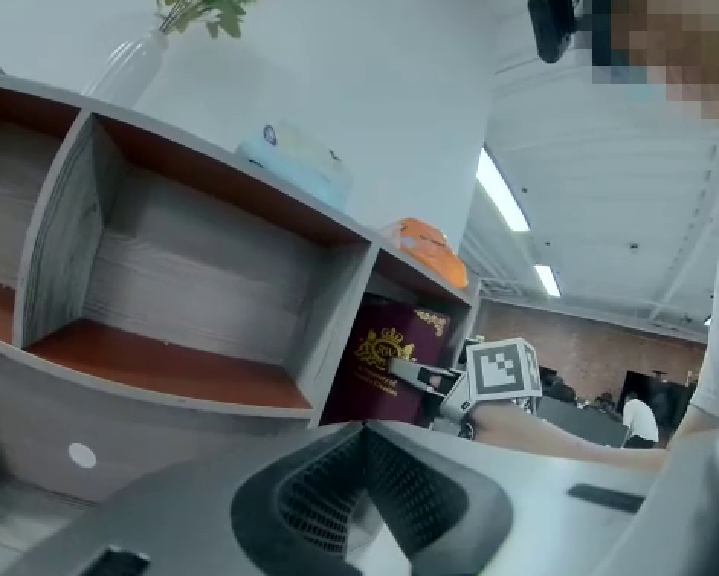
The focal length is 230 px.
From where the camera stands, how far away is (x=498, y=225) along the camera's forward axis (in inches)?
106.75

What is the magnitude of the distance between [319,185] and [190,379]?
25.0cm

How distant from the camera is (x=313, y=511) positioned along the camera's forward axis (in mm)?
63

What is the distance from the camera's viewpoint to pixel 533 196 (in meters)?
1.997

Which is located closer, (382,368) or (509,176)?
(382,368)

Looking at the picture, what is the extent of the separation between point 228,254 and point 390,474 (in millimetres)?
314

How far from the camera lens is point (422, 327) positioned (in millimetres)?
330

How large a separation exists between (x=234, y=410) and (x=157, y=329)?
168mm

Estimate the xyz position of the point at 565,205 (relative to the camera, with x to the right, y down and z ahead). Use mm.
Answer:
(2111, -888, 1836)

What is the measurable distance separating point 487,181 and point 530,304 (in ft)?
11.528

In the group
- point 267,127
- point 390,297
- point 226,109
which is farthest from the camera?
point 390,297

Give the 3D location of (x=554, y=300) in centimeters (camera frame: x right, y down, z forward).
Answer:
(372.0, 18.3, 358.7)

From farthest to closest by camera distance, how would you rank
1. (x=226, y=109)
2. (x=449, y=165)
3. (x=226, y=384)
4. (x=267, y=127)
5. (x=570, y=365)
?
(x=570, y=365) → (x=449, y=165) → (x=226, y=109) → (x=226, y=384) → (x=267, y=127)

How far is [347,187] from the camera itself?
262mm

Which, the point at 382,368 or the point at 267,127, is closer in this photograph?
the point at 267,127

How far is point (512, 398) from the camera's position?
0.651 feet

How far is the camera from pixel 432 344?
0.318 m

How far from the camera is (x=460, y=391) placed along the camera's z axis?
235 millimetres

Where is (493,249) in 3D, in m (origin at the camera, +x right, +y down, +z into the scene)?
(2.113, -0.626, 3.311)

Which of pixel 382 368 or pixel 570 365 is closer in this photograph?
pixel 382 368

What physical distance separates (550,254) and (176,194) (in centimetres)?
389.2

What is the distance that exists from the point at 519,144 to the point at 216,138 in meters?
2.234

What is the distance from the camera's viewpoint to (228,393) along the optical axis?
0.680 feet
